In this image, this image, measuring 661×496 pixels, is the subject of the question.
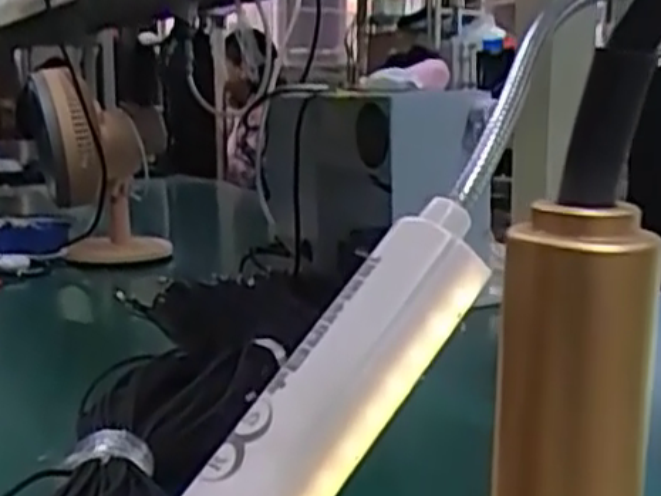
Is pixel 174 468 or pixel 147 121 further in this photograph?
pixel 147 121

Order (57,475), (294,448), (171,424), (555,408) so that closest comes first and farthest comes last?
1. (555,408)
2. (294,448)
3. (57,475)
4. (171,424)

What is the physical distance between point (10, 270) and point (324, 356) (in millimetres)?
1529

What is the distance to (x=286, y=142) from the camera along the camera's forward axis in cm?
155.6

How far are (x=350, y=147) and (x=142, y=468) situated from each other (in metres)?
0.79

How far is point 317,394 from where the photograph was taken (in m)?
0.17

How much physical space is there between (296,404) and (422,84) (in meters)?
1.27

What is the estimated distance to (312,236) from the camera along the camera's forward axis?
1498 mm

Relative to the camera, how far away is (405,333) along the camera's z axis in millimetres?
173

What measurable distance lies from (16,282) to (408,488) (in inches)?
47.04

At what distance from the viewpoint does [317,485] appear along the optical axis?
164mm

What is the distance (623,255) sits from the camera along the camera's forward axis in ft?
0.32

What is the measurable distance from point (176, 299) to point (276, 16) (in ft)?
1.68

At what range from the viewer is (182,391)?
732 mm

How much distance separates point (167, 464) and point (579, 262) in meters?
0.59

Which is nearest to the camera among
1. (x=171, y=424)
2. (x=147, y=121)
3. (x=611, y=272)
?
(x=611, y=272)

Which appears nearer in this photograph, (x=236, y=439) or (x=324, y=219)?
(x=236, y=439)

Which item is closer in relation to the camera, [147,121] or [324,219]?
[324,219]

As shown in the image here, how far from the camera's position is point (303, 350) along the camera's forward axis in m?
0.17

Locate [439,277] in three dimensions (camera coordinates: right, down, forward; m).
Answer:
(0.021, 0.006, 0.178)

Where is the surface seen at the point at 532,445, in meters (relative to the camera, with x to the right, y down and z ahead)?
(0.028, 0.027, 0.131)

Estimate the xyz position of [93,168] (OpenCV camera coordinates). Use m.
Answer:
(-0.413, -0.138, 1.641)

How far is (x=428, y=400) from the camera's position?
0.51 metres
